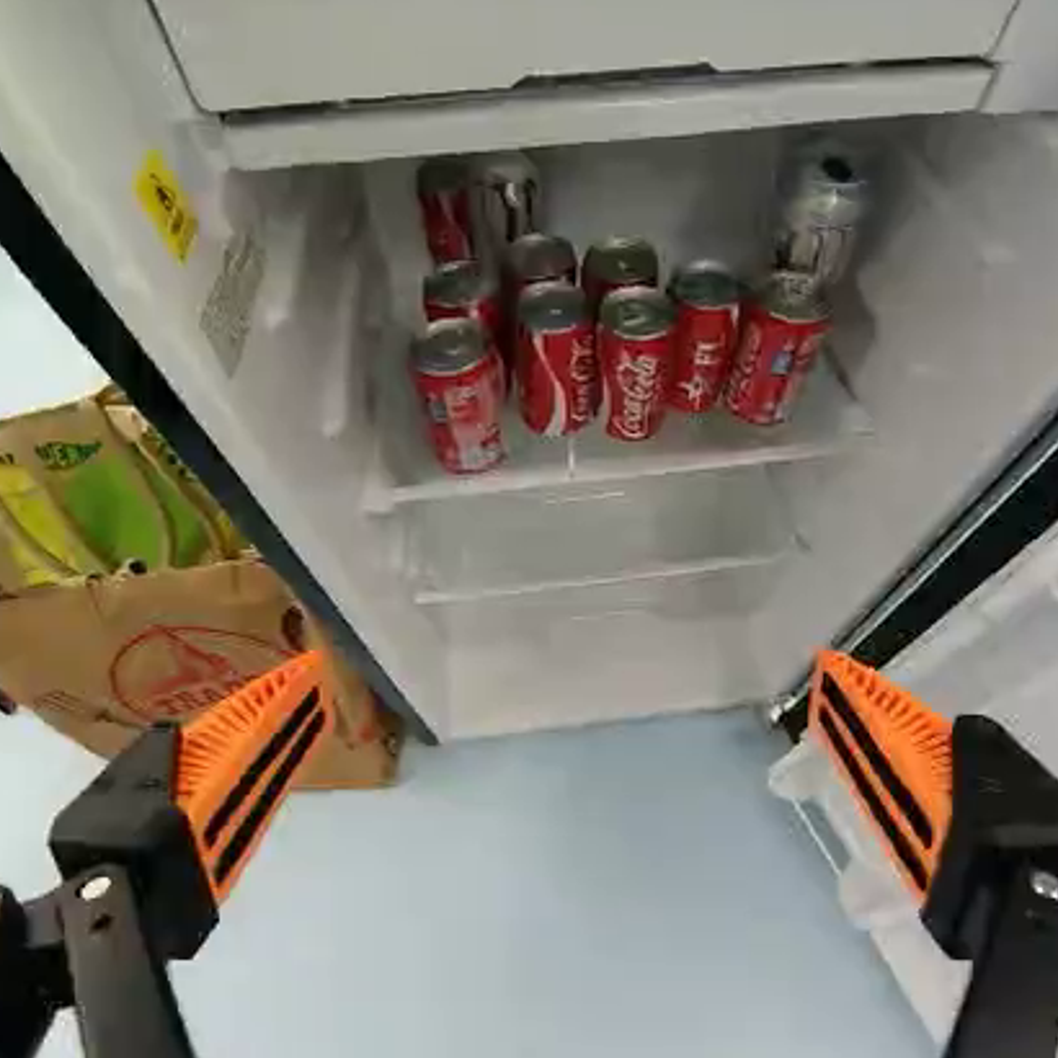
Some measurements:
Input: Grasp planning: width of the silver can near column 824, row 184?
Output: About 5.8 cm
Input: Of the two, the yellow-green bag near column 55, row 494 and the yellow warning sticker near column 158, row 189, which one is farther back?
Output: The yellow-green bag
